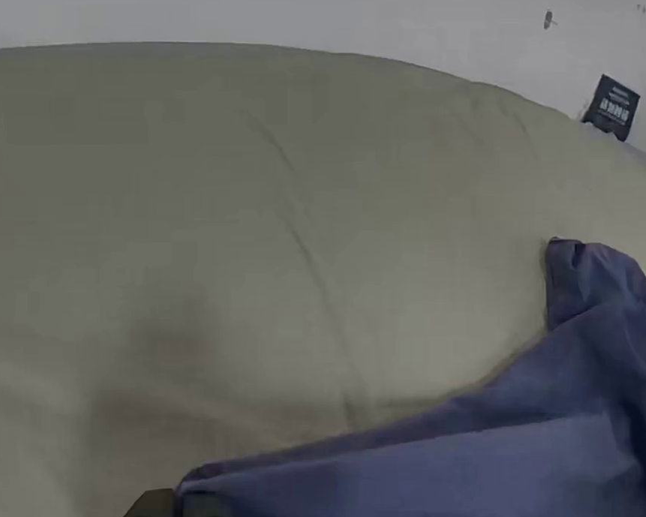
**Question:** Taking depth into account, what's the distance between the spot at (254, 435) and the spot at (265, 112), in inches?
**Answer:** 15.4

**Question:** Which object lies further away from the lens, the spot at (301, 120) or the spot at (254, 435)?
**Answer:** spot at (301, 120)

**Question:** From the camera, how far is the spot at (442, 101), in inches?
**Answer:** 26.6

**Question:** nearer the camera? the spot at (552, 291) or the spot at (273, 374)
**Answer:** spot at (273, 374)

